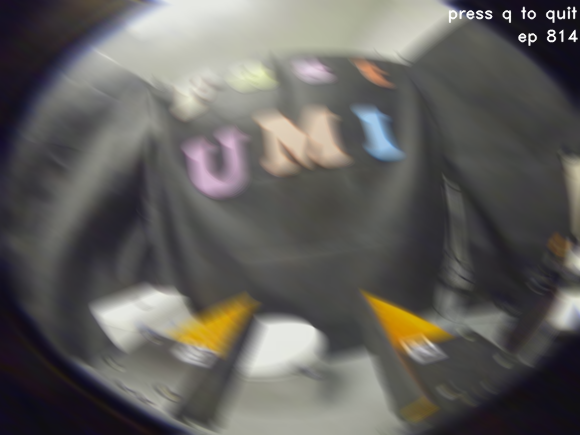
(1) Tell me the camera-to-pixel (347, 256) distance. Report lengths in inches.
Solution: 32.4 in
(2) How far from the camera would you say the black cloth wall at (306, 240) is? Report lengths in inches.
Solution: 33.3 in
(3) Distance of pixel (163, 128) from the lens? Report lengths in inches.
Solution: 36.7 in
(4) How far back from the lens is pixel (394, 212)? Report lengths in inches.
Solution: 31.9 in
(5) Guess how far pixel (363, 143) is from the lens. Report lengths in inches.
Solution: 33.8 in
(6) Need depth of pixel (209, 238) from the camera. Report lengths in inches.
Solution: 34.8 in
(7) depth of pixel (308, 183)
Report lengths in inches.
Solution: 33.8 in
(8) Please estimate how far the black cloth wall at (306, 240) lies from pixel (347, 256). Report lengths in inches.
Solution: 7.3 in
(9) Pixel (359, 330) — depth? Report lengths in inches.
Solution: 31.0 in
